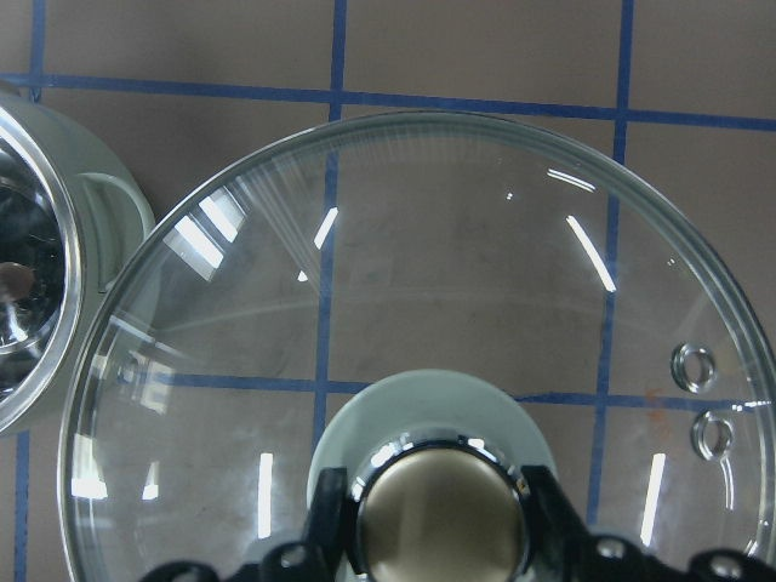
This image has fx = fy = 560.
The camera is 46 cm above the counter.
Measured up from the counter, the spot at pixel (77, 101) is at 0 cm.
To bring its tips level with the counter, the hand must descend 31 cm.
